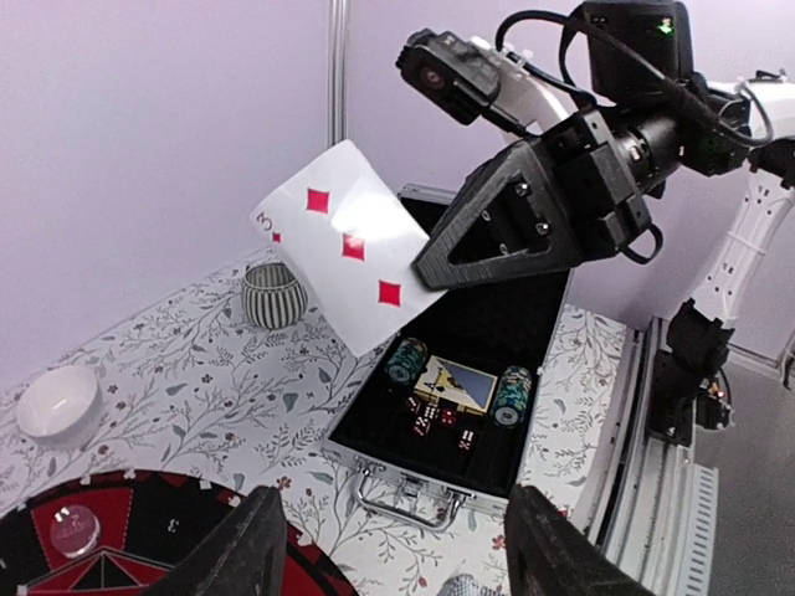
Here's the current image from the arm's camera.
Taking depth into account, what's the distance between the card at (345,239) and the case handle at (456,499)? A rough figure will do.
~32 cm
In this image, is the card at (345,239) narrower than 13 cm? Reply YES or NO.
YES
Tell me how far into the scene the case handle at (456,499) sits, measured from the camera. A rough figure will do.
~38 cm
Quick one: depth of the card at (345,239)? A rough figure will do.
~18 cm
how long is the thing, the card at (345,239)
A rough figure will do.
~8 cm
